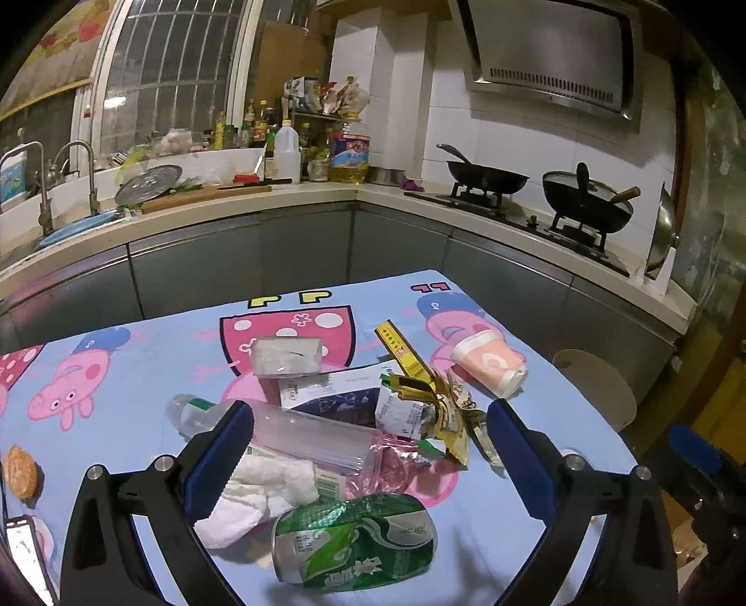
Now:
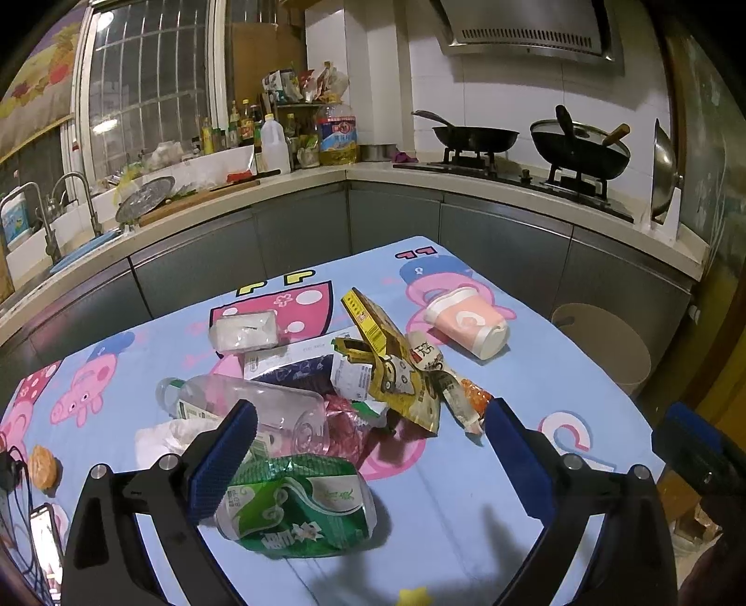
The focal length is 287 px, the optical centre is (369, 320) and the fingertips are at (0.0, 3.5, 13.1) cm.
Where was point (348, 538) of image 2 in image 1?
[409, 568]
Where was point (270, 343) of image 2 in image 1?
[314, 371]
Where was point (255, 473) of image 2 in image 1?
[328, 516]
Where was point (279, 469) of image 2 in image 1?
[356, 510]
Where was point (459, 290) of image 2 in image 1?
[483, 332]
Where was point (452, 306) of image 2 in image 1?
[478, 347]
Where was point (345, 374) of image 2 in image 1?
[393, 410]
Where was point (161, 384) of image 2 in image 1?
[176, 401]
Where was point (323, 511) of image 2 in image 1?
[393, 546]
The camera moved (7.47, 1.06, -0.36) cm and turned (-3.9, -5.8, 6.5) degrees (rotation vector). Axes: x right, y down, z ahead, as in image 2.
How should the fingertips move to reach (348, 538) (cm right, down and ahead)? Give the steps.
Match in image 1: (409, 568)
Lens distortion: too large to triangulate
Estimated depth ≈ 15.1 cm
Right of the camera ≈ -1.4 cm
Down from the camera ≈ 14.6 cm
Offset = (right, down, depth) − fingertips = (-1.4, 14.6, 15.1) − (0.0, 3.5, 13.1) = (-1.4, 11.1, 2.0) cm
Between the fingers? no
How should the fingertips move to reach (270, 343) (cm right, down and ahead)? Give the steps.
Match in image 1: (314, 371)
Lens distortion: small
Without the rotation = (314, 371) rotated by (3.9, 5.8, -6.5) degrees = (349, 355)
Disparity in x = 349 − 270 = 79 px
Pixels from centre = 349 − 369 = -20 px
Depth = (focal length × move right − pixels from centre × move ahead) ÷ disparity = (287 × 7.47 − (-20) × (-0.36)) ÷ 79 = (2143.89 − 7.2) ÷ 79 = 2136.69 ÷ 79 = 27.0 cm
Right of the camera ≈ -9.7 cm
Down from the camera ≈ 2.2 cm
Offset = (right, down, depth) − fingertips = (-9.7, 2.2, 27.0) − (0.0, 3.5, 13.1) = (-9.7, -1.3, 13.9) cm
Between the fingers? no
